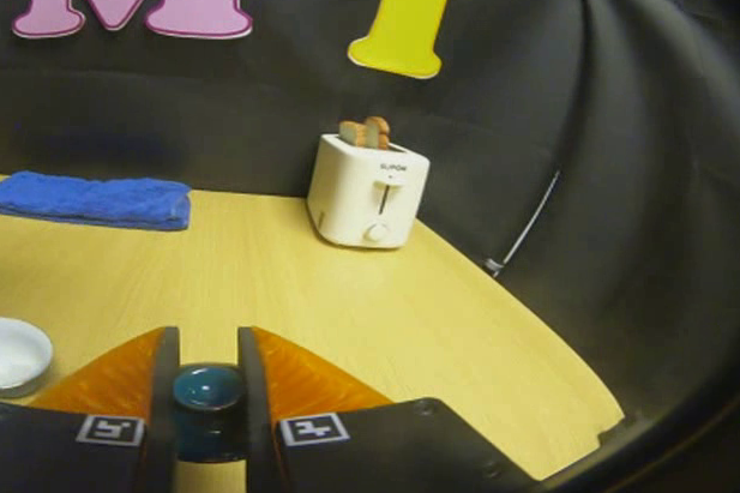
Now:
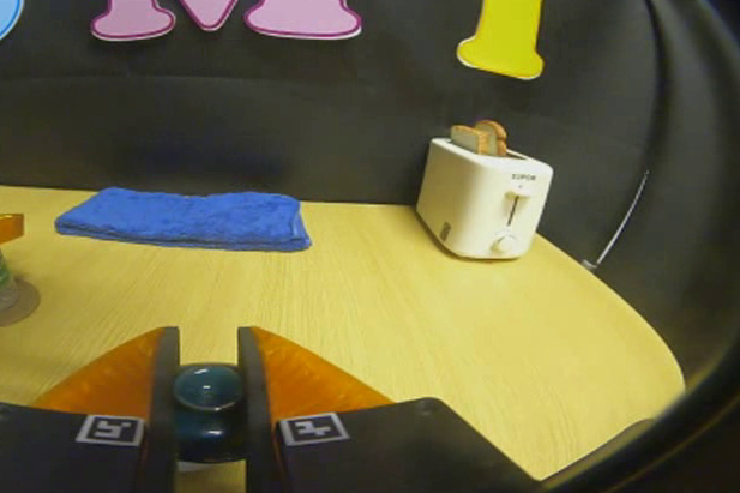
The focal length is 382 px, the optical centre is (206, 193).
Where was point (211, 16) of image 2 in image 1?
[115, 17]
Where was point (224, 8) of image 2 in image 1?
[128, 10]
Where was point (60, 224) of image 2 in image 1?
out of view
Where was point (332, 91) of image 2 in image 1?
[222, 87]
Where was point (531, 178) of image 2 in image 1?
[402, 168]
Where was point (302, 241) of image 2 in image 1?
[180, 222]
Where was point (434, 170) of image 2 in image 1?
[321, 164]
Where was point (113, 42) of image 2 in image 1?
[29, 39]
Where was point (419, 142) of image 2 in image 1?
[309, 137]
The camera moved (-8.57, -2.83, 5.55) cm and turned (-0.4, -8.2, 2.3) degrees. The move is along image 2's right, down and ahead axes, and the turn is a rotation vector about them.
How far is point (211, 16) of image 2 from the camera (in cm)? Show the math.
In image 1: (115, 17)
Lens distortion: too large to triangulate
Depth ≈ 49.5 cm
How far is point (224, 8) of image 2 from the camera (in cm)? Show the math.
In image 1: (128, 10)
Lens distortion: too large to triangulate
Depth ≈ 48.8 cm
